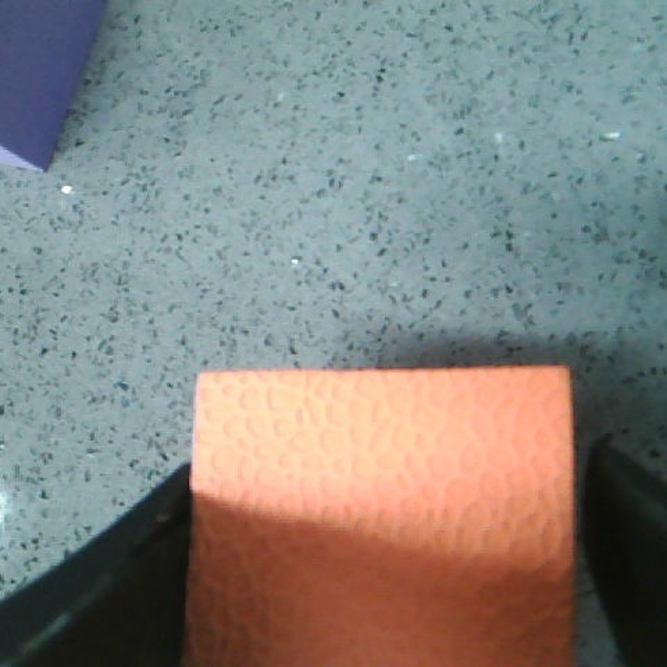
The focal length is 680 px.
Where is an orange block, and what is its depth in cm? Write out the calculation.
Position in the image: (384, 514)
Opposite edges: (193, 516), (573, 516)
Span in pixels = 573 - 193 = 380 px
True span ≈ 5.0 cm
Distance = focal length × true span / span in pixels = 680 × 5.0 / 380 = 8.9 cm
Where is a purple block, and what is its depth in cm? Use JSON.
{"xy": [17, 54], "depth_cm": 19.2}
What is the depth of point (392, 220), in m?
0.186
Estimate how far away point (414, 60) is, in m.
0.195
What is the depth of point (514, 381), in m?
0.092
